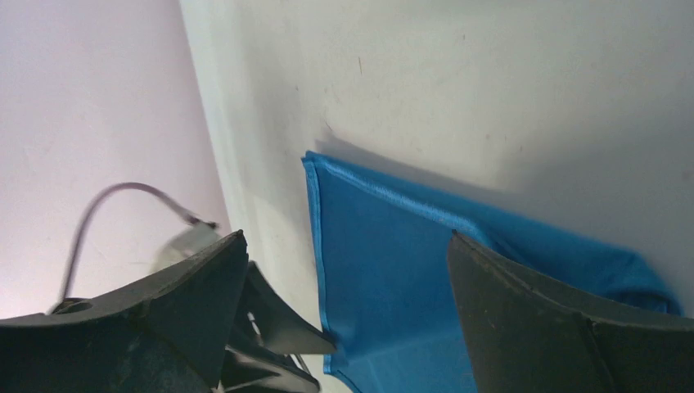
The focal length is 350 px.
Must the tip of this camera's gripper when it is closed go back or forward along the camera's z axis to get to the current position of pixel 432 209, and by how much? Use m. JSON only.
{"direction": "forward", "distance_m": 0.034}

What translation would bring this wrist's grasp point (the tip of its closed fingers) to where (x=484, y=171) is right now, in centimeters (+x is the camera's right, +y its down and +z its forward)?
(6.1, -2.8, 0.7)

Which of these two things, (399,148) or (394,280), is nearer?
(399,148)

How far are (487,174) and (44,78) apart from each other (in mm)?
835

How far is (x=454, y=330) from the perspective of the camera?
0.20m

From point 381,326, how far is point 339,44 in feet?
0.68

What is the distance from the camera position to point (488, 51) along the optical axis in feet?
0.46

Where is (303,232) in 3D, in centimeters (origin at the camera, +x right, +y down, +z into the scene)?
(-5.2, 4.0, 39.4)

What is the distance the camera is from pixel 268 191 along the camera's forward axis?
1.546 feet

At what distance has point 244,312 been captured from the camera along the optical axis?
34.3cm

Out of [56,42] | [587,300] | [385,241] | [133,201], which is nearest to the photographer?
[587,300]

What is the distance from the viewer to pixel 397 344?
25.9 cm

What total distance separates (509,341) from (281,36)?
0.30m

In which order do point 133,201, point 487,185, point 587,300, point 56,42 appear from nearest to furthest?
point 587,300 → point 487,185 → point 56,42 → point 133,201

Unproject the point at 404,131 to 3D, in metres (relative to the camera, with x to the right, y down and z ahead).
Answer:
(0.030, -0.036, 0.197)

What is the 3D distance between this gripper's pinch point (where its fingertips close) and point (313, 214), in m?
0.16

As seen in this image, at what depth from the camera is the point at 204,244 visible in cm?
29.5

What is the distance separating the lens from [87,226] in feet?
2.46

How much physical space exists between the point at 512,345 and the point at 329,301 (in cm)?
26.0

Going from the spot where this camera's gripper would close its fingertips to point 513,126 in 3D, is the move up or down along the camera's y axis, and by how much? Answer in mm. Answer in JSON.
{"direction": "up", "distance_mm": 45}

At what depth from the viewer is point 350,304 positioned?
0.31 meters

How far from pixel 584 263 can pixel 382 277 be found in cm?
14.7

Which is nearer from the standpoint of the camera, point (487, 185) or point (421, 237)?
point (487, 185)

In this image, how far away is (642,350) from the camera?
0.166 ft

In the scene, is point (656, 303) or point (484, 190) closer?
point (656, 303)

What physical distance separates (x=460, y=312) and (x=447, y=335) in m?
0.08

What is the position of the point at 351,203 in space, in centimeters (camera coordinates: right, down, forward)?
(0.1, 0.5, 26.1)
